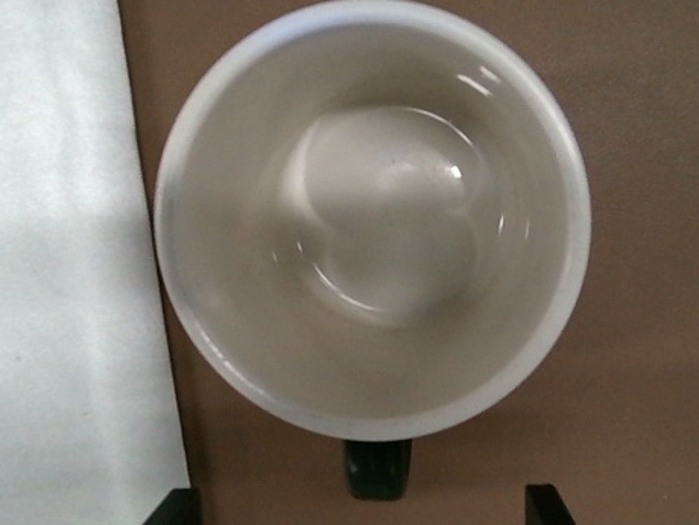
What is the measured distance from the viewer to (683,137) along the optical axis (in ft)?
0.63

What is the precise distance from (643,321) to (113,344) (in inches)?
7.87

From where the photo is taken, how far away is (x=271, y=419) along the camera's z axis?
0.23 m

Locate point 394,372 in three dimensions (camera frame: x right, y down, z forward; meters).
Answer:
(0.014, 0.033, 0.178)

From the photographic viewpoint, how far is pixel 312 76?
0.17m

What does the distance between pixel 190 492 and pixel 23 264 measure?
13.5cm

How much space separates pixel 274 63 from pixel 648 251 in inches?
5.60

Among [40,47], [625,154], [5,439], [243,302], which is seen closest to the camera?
[243,302]

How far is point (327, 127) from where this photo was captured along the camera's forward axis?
20.4 centimetres

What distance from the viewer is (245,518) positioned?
23.9cm

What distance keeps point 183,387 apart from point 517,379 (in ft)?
0.47

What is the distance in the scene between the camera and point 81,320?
9.25 inches

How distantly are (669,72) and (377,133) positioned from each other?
101 mm

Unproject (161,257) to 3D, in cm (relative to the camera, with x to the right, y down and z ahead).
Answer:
(-4.4, -0.1, 14.5)

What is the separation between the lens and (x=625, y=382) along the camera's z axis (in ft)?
0.68

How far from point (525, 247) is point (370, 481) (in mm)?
85

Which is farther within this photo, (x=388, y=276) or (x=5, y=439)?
(x=5, y=439)

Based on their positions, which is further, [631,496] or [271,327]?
[631,496]

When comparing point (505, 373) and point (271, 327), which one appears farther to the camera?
point (271, 327)

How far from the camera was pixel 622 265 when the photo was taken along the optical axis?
7.94 inches

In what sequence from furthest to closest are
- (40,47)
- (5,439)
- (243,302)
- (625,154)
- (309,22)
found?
(5,439) > (40,47) > (625,154) > (243,302) > (309,22)

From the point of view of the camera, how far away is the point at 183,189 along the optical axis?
0.14m

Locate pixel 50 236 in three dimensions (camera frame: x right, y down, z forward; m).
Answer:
(-0.112, -0.010, 0.232)
